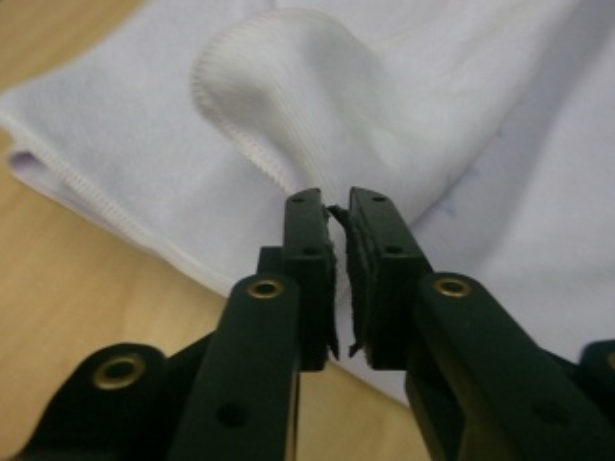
Question: Could you estimate how far pixel [598, 275] is from the camera?
Options: 97 millimeters | 164 millimeters
Answer: 164 millimeters

Question: How far is pixel [546, 233] from pixel [118, 216]?
Options: 134 millimeters | 199 millimeters
Answer: 199 millimeters

Question: In this picture, how far from the camera is pixel [546, 233]?
Options: 338 millimeters | 176 millimeters | 48 millimeters | 92 millimeters
Answer: 176 millimeters

Question: How far does pixel [598, 275] sit from pixel [212, 219]?
Options: 284 millimeters | 172 millimeters | 470 millimeters | 104 millimeters
Answer: 172 millimeters

Question: Say the depth of pixel [212, 219].
Options: 106 millimeters | 211 millimeters
Answer: 211 millimeters

Question: Of pixel [577, 394] and pixel [494, 116], is the latter farther from the camera?
Options: No | Yes
Answer: Yes

Question: Along the viewing direction, how far away is pixel [118, 216]?
Options: 207 millimeters | 441 millimeters | 98 millimeters | 46 millimeters
Answer: 207 millimeters

Question: How much distance lies between pixel [494, 116] and pixel [577, 394], point to point?
Options: 182 millimeters | 372 millimeters | 89 millimeters | 43 millimeters
Answer: 182 millimeters

